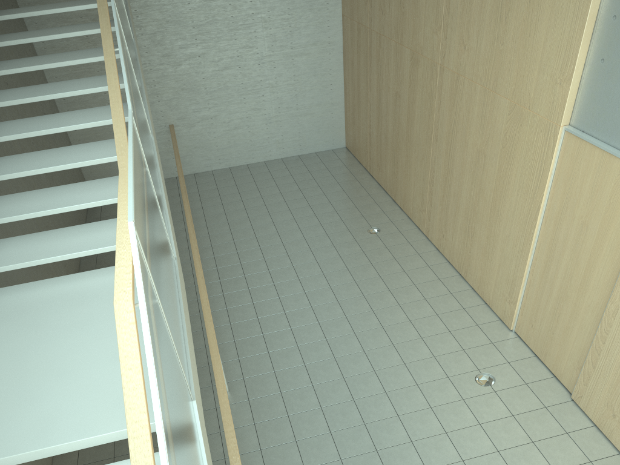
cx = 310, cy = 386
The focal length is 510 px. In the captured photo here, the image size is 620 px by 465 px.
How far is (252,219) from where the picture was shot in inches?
307

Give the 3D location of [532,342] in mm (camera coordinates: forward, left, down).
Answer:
(5161, -2233, -442)

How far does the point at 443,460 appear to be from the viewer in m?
4.33

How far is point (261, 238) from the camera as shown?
7349mm

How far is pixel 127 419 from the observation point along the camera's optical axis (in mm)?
1885

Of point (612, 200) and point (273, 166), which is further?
point (273, 166)

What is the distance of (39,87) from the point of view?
197 inches

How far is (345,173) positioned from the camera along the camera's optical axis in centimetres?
876

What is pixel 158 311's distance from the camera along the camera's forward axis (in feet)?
7.23

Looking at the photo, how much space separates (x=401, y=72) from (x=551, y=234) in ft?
11.6

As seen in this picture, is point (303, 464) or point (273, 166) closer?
point (303, 464)

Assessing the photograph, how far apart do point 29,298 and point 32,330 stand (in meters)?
0.43

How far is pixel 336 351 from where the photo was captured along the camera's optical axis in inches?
214

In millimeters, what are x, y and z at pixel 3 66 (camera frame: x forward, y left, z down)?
(5053, 3013, -3139)

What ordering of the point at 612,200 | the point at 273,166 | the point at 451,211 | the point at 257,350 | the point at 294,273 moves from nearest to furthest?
the point at 612,200 → the point at 257,350 → the point at 451,211 → the point at 294,273 → the point at 273,166

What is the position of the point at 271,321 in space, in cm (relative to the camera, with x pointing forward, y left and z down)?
(591, 44, -74)

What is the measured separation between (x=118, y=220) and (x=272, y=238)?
479 cm

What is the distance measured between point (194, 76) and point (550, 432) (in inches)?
303

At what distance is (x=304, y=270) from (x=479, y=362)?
2627mm

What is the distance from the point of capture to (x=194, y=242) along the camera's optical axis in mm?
5625

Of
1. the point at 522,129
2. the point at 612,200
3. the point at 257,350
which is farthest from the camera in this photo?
the point at 257,350

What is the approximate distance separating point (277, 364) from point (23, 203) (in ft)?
8.65
